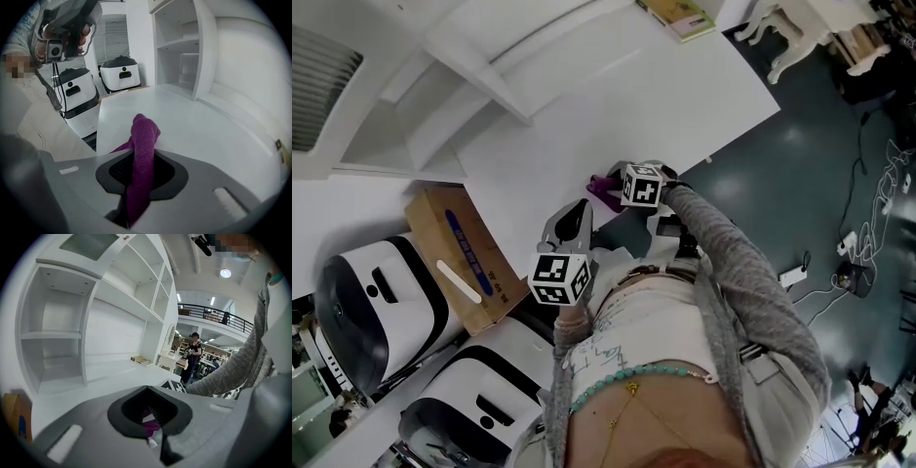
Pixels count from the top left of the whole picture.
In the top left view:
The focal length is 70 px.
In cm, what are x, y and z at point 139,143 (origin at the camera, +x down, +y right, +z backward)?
(3.5, -0.7, -8.1)

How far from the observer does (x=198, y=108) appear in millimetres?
219

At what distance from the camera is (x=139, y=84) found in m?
0.997

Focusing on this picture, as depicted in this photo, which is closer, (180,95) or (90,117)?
(180,95)

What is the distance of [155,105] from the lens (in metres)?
0.252

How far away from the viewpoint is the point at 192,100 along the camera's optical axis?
0.861 ft

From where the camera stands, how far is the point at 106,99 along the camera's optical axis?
0.346m

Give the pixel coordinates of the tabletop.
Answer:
[209,137]

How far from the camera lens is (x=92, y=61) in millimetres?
964

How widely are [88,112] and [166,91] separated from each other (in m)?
0.865

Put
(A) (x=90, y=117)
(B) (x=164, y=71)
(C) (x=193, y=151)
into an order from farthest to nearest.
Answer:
(A) (x=90, y=117) > (B) (x=164, y=71) > (C) (x=193, y=151)

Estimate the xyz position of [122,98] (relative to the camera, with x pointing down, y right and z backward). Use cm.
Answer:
(-8.1, -11.0, -32.8)

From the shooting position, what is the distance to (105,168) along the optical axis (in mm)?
47

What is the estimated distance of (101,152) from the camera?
117 millimetres

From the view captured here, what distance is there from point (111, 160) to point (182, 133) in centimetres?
14.7

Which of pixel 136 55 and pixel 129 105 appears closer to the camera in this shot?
pixel 129 105

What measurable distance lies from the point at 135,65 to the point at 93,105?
2.494ft

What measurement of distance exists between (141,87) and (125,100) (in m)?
0.561
